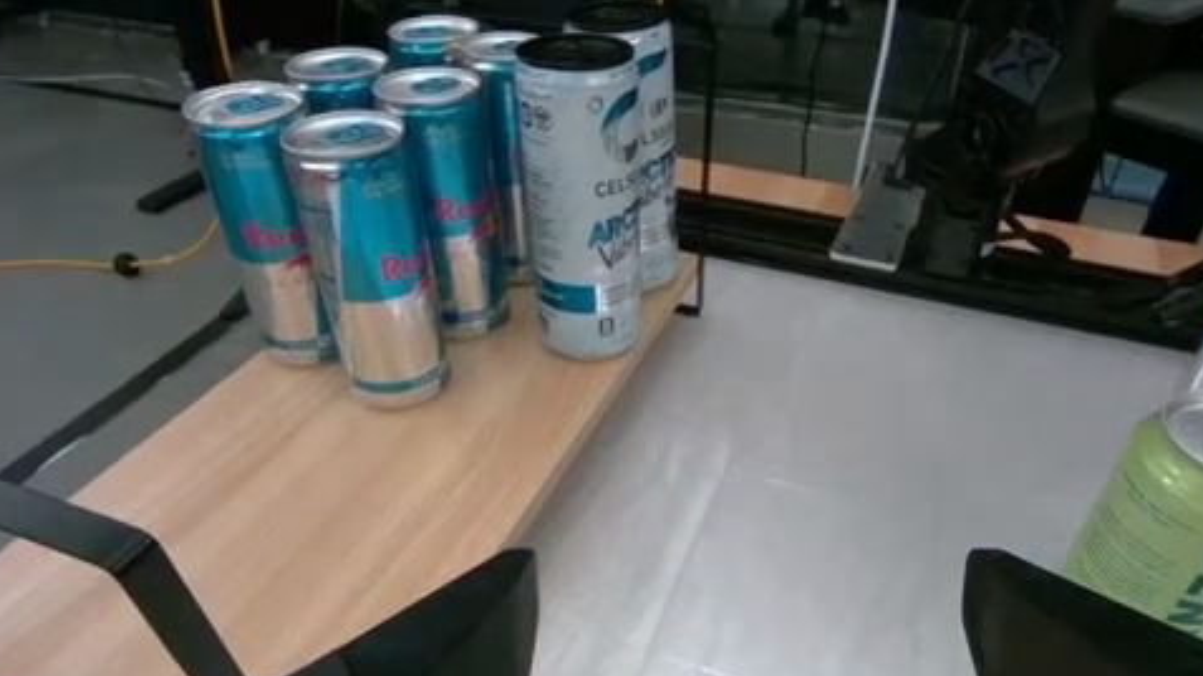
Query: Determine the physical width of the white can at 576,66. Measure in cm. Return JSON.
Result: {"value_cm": 5.2}
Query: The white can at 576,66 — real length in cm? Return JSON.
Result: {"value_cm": 15.5}
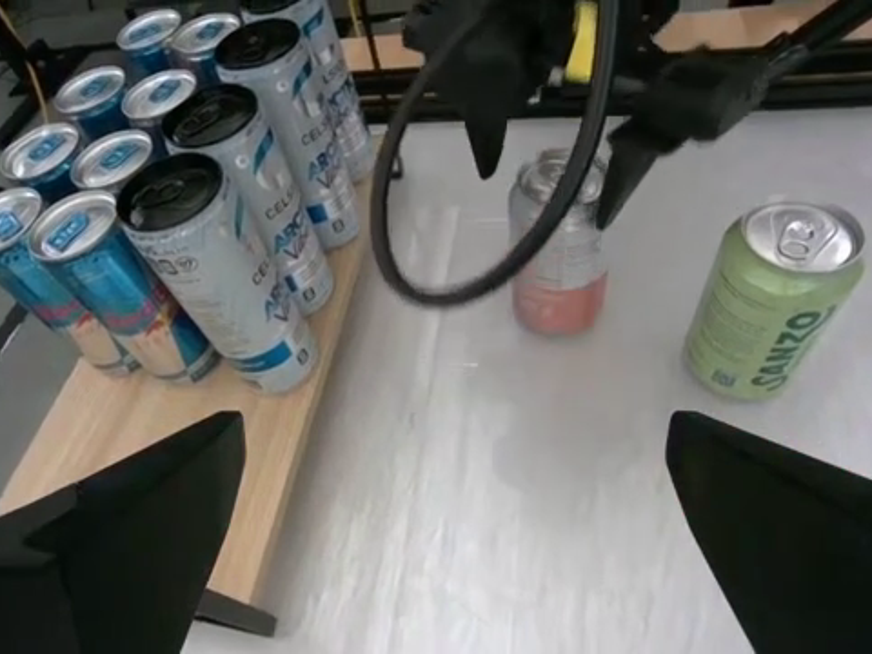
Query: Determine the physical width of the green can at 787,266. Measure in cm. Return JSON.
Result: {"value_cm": 6.4}
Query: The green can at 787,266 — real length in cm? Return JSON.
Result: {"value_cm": 12.2}
